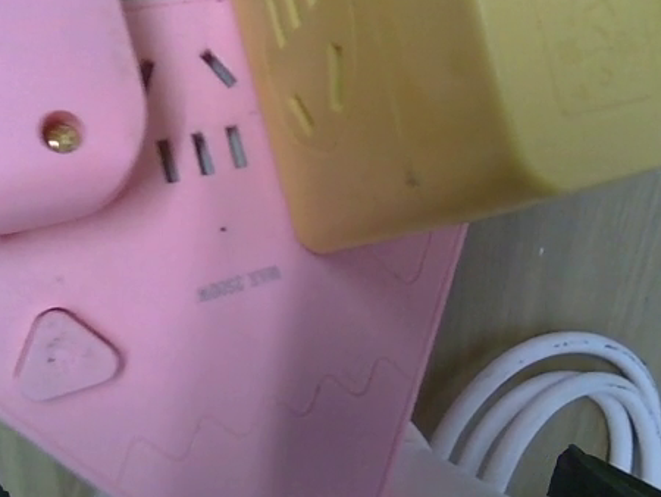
What's the depth of the surface at (229, 234) in this frame? Use a full sentence.
The camera sees the surface at (229, 234) at a depth of 101 millimeters.
How far is the surface at (254, 241) from the surface at (179, 424)? Use a full sentence.
Between the surface at (254, 241) and the surface at (179, 424), the distance is 35 millimeters.
Which lies at a shorter distance from the camera: the surface at (179, 424) or the surface at (460, 228)? Use a full sentence.
When the surface at (179, 424) and the surface at (460, 228) are compared by distance to the camera, the closer is the surface at (179, 424).
Tell me the distance from the camera to the surface at (99, 277). Use a full sentence.
The surface at (99, 277) lies at roughly 91 millimeters from the camera.
